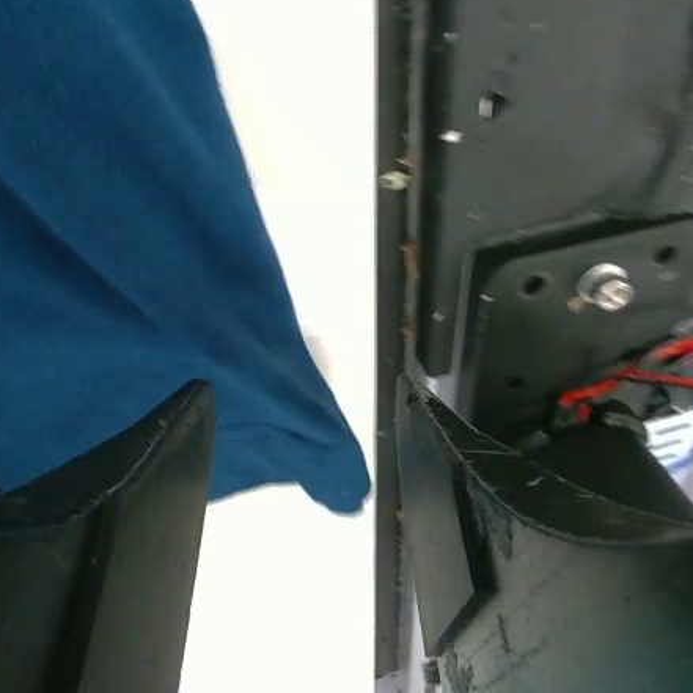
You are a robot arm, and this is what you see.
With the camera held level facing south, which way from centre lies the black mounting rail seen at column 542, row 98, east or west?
west
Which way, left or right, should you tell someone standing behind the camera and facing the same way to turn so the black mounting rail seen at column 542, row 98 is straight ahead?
right
